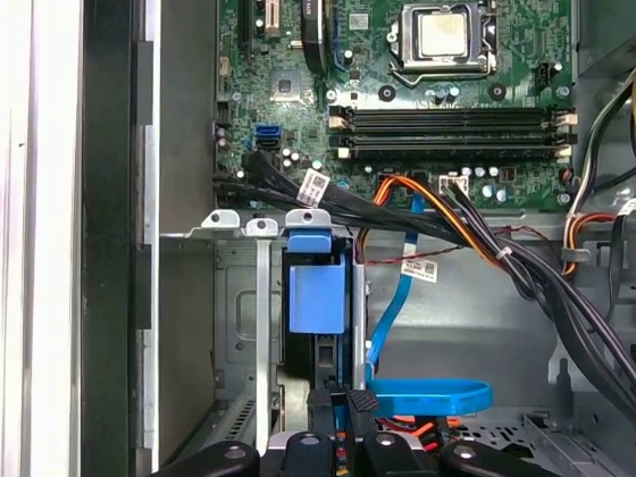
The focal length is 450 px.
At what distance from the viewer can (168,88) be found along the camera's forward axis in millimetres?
223

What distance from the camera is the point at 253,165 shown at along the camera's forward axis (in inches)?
10.63

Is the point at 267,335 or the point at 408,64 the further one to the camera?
the point at 408,64

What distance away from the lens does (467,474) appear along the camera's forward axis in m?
0.098

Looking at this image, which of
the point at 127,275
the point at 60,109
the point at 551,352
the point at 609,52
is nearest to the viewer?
the point at 127,275

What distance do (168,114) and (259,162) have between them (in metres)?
0.062

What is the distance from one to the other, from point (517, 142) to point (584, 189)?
0.178ft

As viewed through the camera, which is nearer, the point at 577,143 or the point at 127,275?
the point at 127,275

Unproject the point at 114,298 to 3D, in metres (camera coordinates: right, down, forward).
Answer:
(-0.075, 0.022, 0.163)

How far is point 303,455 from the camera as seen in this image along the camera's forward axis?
0.341 ft

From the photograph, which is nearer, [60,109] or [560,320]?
[560,320]

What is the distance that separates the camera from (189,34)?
0.851 ft

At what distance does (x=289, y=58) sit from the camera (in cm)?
32.1

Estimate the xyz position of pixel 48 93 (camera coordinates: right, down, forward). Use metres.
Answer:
(-0.215, -0.115, 0.352)

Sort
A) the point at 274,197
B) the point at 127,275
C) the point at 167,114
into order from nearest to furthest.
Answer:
1. the point at 127,275
2. the point at 167,114
3. the point at 274,197

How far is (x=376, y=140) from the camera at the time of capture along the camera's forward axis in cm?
31.0

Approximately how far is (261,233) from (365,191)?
0.153 metres

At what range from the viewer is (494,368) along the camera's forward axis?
0.327m

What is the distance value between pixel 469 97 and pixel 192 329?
24.2cm

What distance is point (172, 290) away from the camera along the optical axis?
0.792ft

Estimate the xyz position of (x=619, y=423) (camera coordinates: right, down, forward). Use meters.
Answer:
(0.177, 0.109, 0.264)

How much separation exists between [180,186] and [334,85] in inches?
5.68

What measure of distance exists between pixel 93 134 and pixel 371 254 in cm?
21.4
